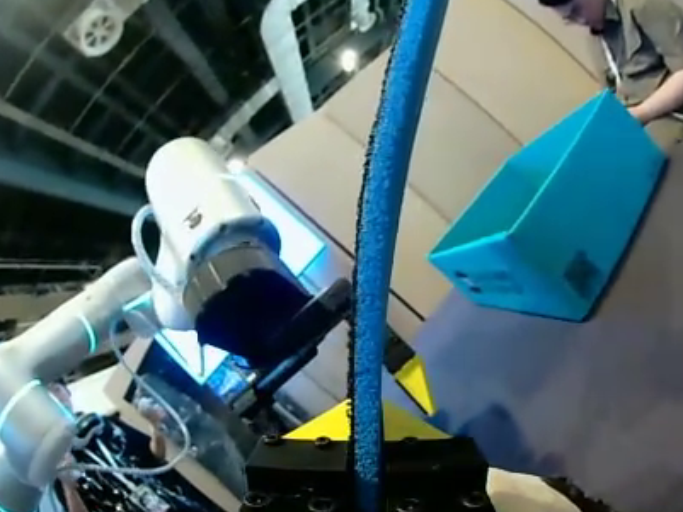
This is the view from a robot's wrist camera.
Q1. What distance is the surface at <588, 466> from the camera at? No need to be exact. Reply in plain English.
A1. The camera is 0.19 m from the surface at <588, 466>.

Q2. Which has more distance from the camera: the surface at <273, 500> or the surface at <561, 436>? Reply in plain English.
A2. The surface at <561, 436> is further.

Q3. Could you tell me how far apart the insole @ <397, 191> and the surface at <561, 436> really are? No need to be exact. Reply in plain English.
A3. About 0.30 m apart.

